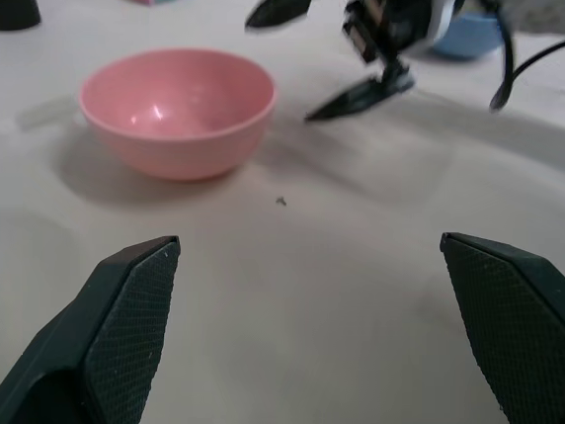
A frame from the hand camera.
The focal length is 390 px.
Of the surface at (543, 324) and the surface at (360, 209), which lies nearer to the camera?
Answer:
The surface at (543, 324)
Can you measure the surface at (40, 158) to the surface at (523, 154)?
Answer:
395mm
depth check: the surface at (327, 228) vs the surface at (523, 154), which is farther
Answer:
The surface at (523, 154)
What's the range from the camera to the surface at (552, 409)?
Answer:
63mm
what is distance of the surface at (175, 207) to the camera
Answer:
260mm
Please report the distance between the lens and the surface at (40, 158).
Answer:
290mm
Distance of the surface at (327, 228) relative to the surface at (175, 207)?
Answer:
102mm
